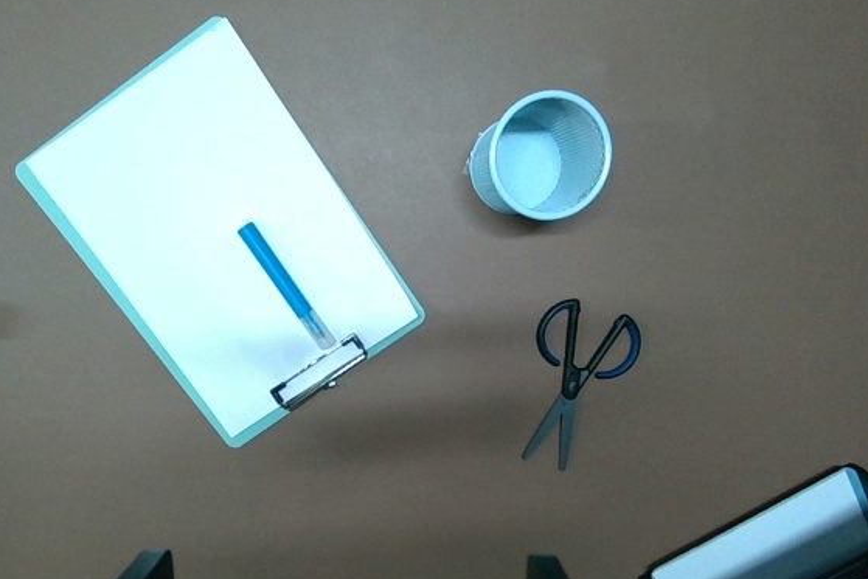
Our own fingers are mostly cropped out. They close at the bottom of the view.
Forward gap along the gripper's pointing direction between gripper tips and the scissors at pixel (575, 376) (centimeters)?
39.7 cm.
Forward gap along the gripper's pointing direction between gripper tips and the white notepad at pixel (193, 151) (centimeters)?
37.5 cm.
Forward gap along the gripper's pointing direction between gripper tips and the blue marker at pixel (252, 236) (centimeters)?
36.8 cm.
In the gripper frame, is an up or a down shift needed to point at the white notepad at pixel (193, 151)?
Up.
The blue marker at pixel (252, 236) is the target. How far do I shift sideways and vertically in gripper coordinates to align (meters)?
0.108 m to the left, 0.117 m up.
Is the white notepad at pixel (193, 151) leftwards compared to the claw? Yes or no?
Yes.
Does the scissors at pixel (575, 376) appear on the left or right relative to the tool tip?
Right.
